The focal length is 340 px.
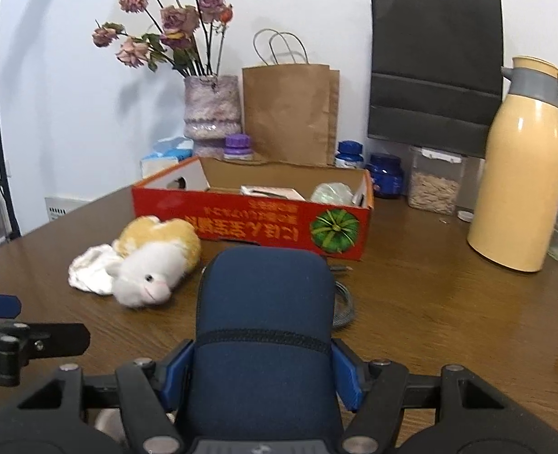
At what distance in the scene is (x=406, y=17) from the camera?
1.684ft

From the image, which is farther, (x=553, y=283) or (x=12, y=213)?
(x=12, y=213)

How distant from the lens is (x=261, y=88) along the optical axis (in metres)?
0.704

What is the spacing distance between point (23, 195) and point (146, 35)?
3.712 feet

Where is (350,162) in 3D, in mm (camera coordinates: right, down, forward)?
(149, -136, 692)

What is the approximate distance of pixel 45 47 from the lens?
938 mm

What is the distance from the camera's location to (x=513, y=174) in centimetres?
38.7

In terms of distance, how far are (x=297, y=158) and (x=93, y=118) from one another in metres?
0.739

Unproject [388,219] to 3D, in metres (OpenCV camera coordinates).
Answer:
(0.189, -0.017, 0.567)

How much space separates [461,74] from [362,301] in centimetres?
46.6

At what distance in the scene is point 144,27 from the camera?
0.798 meters

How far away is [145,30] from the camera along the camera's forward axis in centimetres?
80.2

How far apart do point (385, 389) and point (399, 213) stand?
566 mm

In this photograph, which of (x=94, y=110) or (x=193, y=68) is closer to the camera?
(x=193, y=68)

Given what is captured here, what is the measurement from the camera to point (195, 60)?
2.167 feet

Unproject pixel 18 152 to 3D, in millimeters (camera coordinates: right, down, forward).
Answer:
(-1180, -383, 1191)

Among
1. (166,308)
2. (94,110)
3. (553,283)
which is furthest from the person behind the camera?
(94,110)

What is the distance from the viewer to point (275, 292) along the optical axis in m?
0.139

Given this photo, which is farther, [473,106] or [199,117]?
[199,117]

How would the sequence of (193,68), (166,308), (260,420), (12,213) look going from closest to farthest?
(260,420), (166,308), (193,68), (12,213)

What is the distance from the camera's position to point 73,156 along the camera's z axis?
1065 mm

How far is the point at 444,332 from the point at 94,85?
1.144 metres

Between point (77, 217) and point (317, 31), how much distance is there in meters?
0.632
